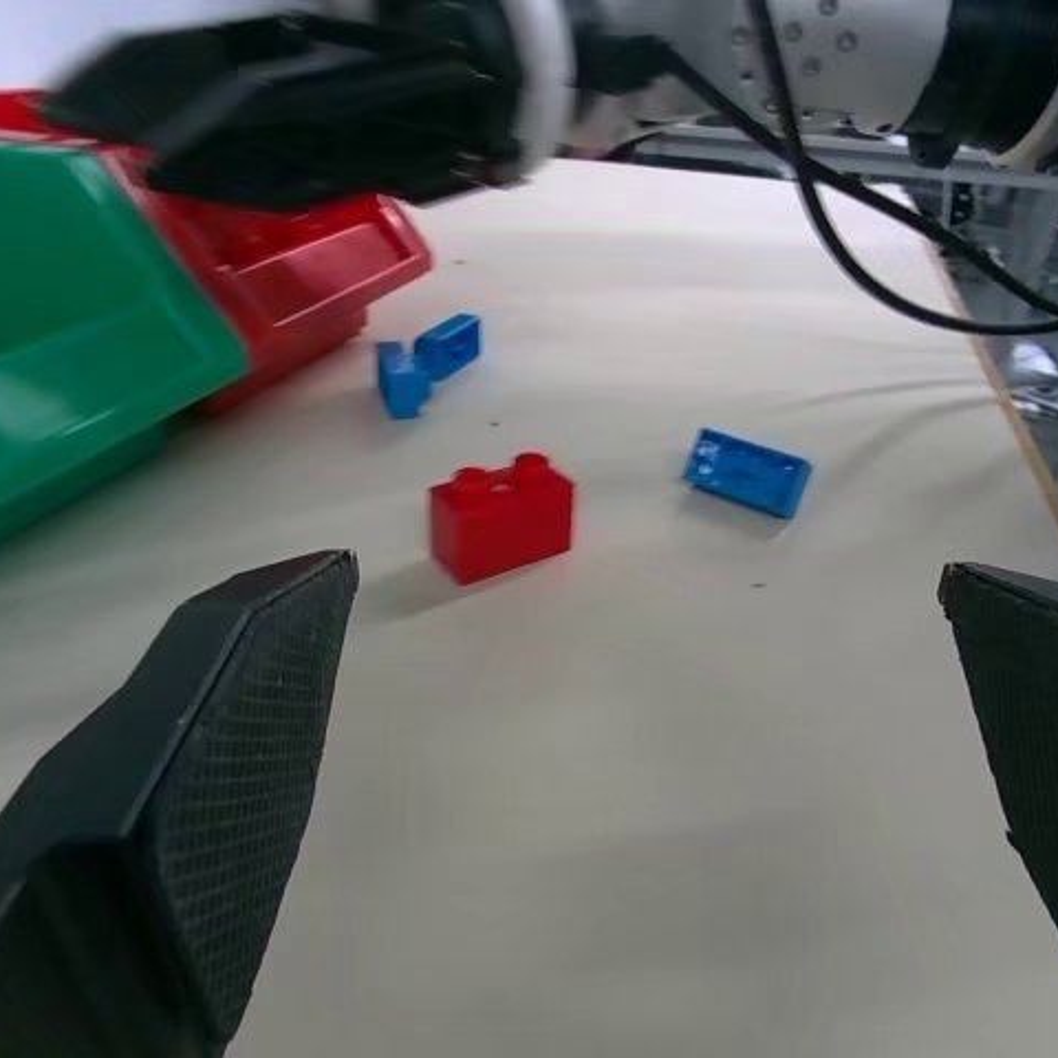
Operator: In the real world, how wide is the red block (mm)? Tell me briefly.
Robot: Maybe 36mm.
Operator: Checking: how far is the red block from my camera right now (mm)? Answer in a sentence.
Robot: The depth is 205mm.
